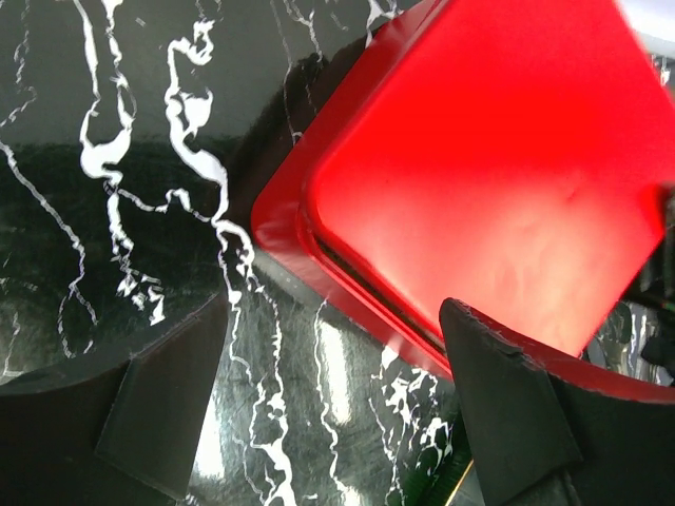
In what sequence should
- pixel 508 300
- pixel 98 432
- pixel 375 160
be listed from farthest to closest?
pixel 508 300
pixel 375 160
pixel 98 432

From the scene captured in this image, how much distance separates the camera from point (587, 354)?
45.8 cm

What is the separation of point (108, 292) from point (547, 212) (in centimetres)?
21.3

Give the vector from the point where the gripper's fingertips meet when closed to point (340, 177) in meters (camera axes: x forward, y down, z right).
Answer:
(0.013, -0.051, 0.002)

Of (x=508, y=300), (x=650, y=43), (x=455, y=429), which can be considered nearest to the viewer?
(x=508, y=300)

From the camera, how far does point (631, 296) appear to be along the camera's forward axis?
0.929 feet

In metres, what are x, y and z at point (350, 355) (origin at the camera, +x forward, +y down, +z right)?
(0.269, 0.065, 0.008)

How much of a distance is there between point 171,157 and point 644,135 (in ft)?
0.804

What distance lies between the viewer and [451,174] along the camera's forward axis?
0.179 metres

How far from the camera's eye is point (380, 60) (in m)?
0.214

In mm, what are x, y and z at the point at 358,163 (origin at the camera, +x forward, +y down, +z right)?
(164, -37, 8)

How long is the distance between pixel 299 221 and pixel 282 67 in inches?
4.04

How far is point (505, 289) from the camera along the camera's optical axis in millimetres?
198

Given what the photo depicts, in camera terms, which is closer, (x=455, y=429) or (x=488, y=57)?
(x=488, y=57)

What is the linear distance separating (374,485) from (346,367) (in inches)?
3.75

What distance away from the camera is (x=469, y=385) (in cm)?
12.3

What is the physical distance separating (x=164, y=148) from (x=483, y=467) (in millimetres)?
186

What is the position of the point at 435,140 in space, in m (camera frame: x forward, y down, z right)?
(0.174, -0.049, 0.041)

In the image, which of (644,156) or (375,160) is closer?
(375,160)

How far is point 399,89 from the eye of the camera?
16.7 centimetres

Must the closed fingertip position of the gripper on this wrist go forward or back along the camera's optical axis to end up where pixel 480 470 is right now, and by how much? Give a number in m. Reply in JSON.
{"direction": "back", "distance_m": 0.035}

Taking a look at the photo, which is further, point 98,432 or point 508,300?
point 508,300

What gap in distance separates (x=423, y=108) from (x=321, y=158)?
49 mm

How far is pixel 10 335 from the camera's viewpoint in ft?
0.554

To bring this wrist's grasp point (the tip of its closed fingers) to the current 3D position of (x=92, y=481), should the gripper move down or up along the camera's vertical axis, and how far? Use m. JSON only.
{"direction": "down", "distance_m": 0.018}

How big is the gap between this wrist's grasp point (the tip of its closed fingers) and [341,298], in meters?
0.084

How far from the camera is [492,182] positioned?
18.7 cm
